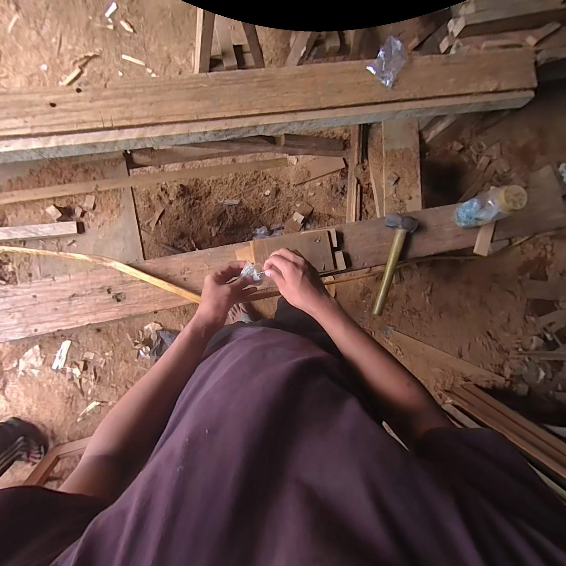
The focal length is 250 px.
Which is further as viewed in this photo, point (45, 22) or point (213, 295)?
point (45, 22)

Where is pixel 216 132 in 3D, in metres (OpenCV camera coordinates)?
(-0.190, -0.431, 0.721)

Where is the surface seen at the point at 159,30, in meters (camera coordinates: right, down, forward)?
(-0.620, -1.268, 1.267)

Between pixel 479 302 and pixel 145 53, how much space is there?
2.275m

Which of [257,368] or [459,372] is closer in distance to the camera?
[257,368]

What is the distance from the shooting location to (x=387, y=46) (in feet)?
2.371

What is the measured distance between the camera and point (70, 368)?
4.206 ft

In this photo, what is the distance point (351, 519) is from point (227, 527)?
3.25 inches

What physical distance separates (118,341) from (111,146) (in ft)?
3.245

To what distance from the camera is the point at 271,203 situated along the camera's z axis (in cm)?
138.4

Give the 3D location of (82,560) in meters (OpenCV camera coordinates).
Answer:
(-0.121, 0.167, 0.151)

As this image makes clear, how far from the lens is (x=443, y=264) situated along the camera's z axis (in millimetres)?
1421

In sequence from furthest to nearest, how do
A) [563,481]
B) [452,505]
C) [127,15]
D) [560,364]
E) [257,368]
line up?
1. [560,364]
2. [127,15]
3. [563,481]
4. [257,368]
5. [452,505]

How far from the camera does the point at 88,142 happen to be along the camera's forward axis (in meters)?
0.684

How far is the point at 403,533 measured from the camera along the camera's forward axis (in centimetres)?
16.3

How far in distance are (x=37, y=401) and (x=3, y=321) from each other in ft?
3.025

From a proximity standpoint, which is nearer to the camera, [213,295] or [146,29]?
[213,295]

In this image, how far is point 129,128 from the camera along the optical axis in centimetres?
68.6

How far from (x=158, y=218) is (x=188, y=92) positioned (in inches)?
29.88

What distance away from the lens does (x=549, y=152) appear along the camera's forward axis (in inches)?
49.26

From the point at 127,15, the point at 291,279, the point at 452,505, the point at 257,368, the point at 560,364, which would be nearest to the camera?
the point at 452,505

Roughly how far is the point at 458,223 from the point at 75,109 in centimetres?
110.4

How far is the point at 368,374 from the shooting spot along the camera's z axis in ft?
1.327
